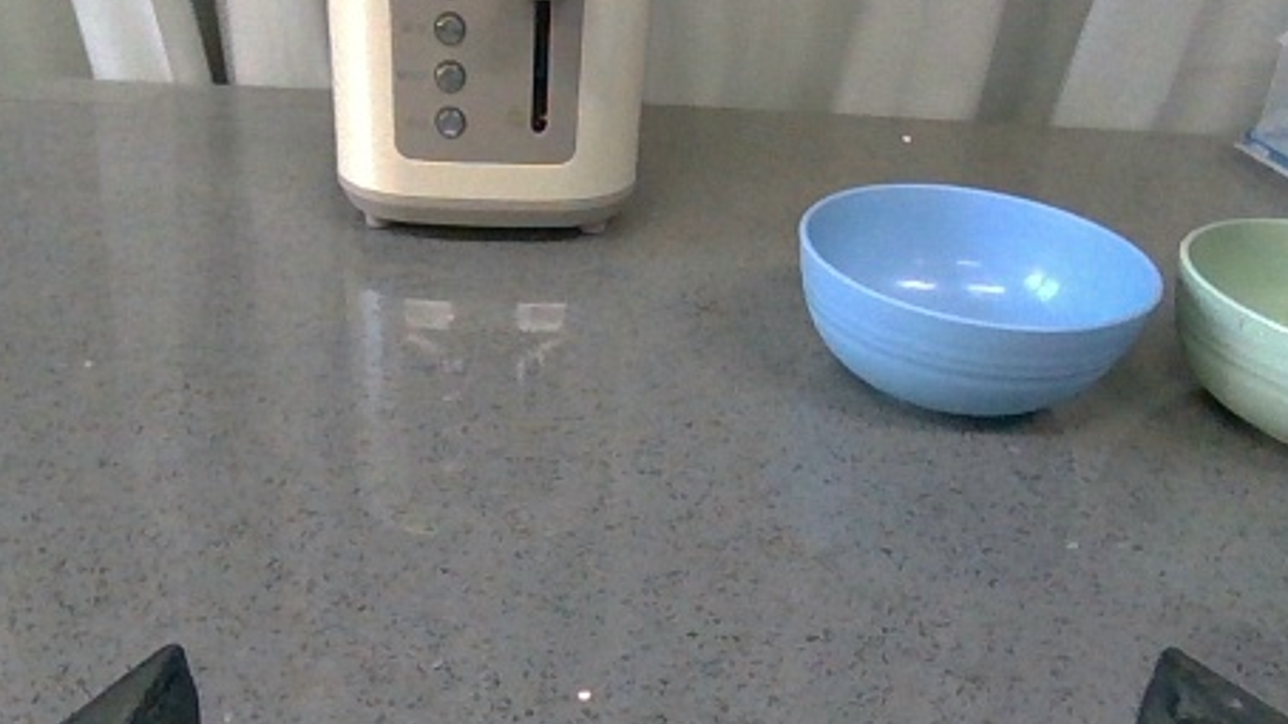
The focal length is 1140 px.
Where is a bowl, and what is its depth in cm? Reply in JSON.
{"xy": [980, 333], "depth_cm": 37.9}
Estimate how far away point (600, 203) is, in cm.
55.2
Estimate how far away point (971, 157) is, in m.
0.716
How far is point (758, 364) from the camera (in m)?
0.466
